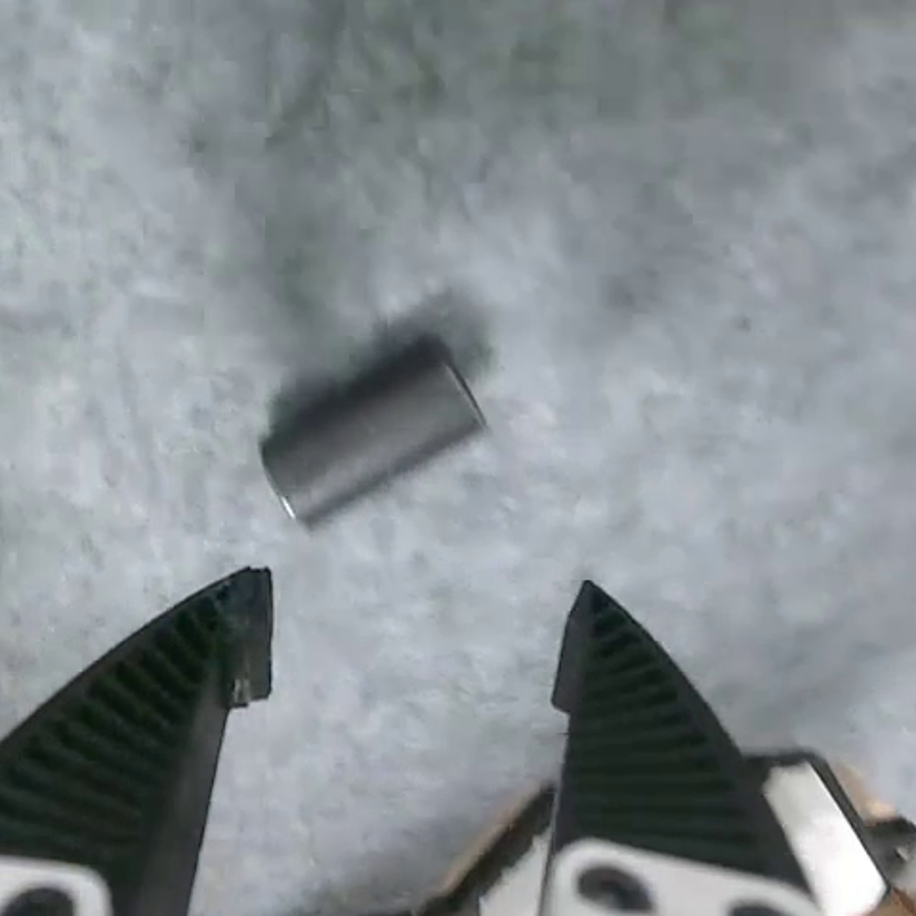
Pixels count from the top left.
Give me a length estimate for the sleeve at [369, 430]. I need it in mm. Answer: 35 mm.
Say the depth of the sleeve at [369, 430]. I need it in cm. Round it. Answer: 13 cm.
